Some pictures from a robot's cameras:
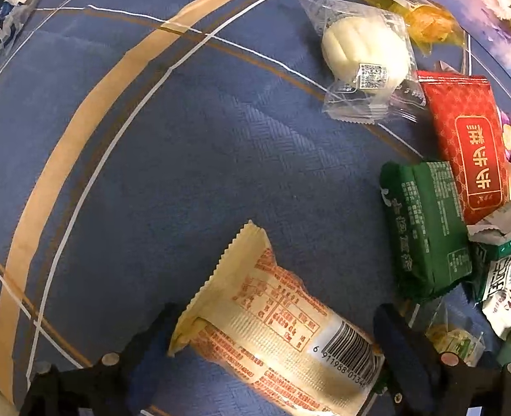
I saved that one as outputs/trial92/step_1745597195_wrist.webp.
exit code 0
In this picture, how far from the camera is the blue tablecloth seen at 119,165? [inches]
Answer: 5.0 inches
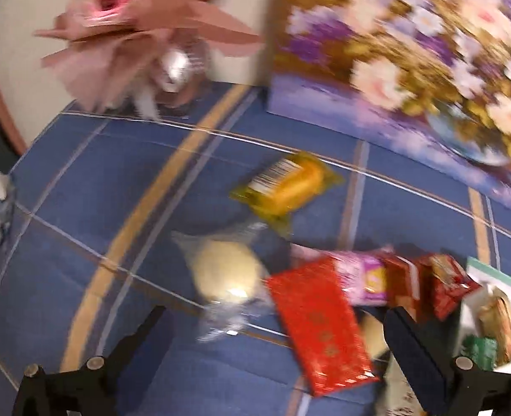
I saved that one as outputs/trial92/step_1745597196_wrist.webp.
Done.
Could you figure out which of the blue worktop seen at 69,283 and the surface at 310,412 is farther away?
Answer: The blue worktop seen at 69,283
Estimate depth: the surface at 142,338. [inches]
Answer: 3.0 inches
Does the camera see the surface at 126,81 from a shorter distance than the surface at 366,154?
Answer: Yes
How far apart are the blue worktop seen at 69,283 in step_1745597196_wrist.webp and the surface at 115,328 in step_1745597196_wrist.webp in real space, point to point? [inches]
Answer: 3.5 inches
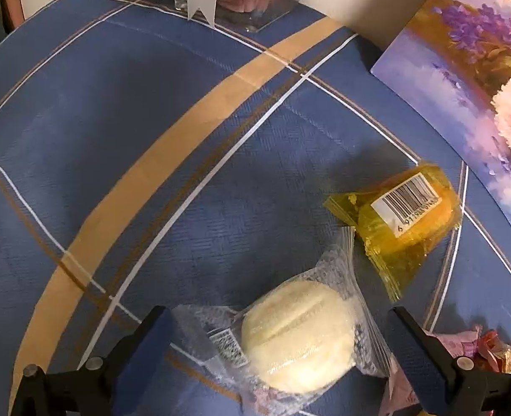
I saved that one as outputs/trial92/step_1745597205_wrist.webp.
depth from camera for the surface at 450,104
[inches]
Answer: 7.8 inches
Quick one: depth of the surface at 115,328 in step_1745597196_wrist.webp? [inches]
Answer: 8.2 inches
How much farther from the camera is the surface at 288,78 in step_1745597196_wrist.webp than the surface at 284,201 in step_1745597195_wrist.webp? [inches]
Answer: 8.3 inches
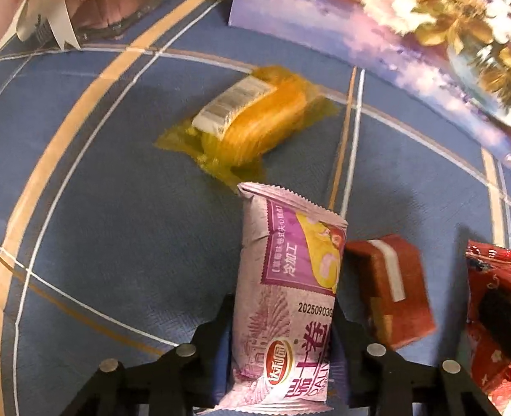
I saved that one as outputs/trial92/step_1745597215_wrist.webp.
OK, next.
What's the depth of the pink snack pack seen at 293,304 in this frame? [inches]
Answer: 3.5 inches
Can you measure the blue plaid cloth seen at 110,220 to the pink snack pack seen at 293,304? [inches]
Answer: 5.1 inches
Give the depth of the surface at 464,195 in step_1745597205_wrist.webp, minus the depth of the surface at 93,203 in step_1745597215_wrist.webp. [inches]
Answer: 2.2 inches
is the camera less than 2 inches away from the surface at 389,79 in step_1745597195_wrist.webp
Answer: No
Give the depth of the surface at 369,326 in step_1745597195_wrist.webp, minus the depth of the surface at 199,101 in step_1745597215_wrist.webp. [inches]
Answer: -2.9 inches
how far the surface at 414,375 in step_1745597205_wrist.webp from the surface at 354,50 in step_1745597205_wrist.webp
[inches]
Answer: 12.2 inches
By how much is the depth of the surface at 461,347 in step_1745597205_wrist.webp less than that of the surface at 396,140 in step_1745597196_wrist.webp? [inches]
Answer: 8.6 inches
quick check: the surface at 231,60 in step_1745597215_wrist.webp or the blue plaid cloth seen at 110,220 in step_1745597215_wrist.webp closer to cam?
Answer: The blue plaid cloth seen at 110,220 in step_1745597215_wrist.webp
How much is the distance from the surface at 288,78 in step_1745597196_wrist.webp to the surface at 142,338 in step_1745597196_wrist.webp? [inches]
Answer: 14.3 inches
